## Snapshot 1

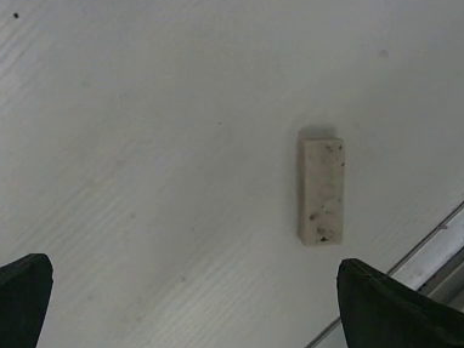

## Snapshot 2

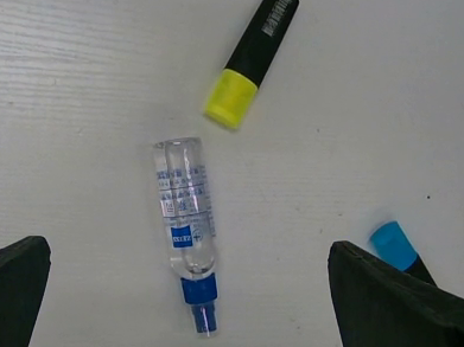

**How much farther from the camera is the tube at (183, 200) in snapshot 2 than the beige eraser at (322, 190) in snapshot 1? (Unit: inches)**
2.1

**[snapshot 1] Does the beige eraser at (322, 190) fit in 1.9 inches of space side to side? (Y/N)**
Y.

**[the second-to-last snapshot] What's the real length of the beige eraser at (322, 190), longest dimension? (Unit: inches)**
2.2

